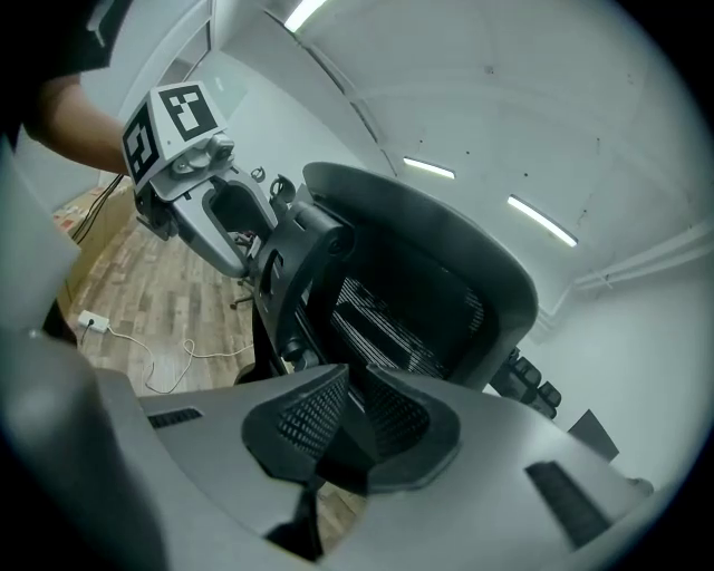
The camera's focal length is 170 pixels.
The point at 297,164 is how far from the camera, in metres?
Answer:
3.564 m
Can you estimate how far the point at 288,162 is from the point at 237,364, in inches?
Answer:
168.1 in
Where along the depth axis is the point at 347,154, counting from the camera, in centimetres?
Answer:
419.1 cm
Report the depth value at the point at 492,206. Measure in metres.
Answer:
3.643 m
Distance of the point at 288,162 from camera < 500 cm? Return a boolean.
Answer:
True
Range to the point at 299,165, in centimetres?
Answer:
361.6 cm
